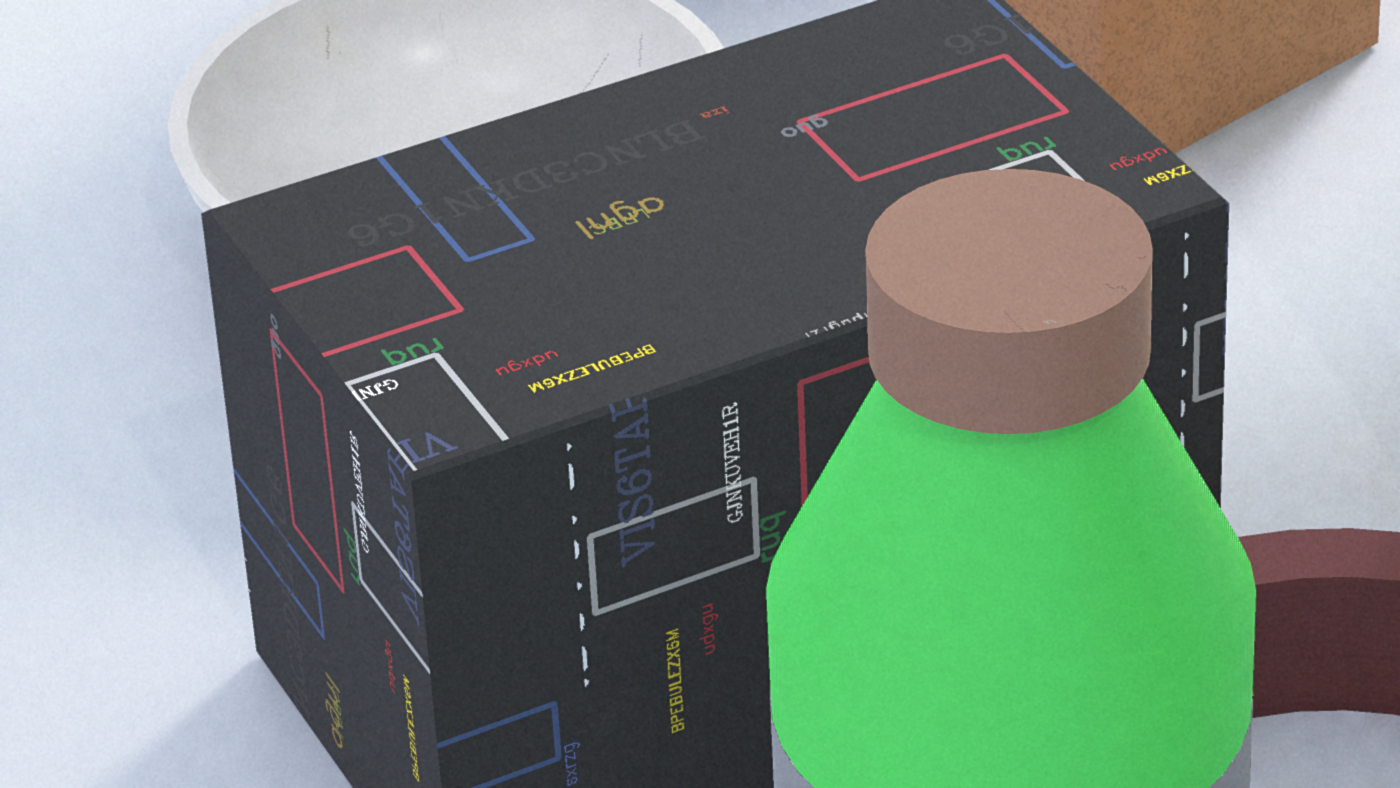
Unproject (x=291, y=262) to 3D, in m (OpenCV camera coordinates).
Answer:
(-0.054, -0.017, 0.633)

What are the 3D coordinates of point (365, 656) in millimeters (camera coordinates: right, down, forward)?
(-45, 35, 639)

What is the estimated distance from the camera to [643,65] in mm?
785

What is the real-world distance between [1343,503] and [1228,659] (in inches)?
7.68

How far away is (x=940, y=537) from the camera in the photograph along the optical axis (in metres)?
0.51

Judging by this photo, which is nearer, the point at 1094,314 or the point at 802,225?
the point at 1094,314

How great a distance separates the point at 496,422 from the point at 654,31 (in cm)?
19.1

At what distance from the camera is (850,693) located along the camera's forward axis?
51.4 cm

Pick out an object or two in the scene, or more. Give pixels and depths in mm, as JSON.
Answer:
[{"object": "bottle", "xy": [1010, 524], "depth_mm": 503}]

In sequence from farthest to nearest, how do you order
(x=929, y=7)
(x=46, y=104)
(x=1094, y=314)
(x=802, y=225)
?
(x=46, y=104) → (x=929, y=7) → (x=802, y=225) → (x=1094, y=314)

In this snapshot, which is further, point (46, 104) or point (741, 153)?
point (46, 104)

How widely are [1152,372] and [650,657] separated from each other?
0.08m

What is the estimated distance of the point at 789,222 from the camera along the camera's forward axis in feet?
2.09

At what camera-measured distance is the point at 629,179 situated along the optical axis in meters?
0.65

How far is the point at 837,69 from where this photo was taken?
66.6 centimetres

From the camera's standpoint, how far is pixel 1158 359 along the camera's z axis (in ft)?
2.12

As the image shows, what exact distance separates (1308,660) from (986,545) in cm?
17.2

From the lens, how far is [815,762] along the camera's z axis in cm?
52.5
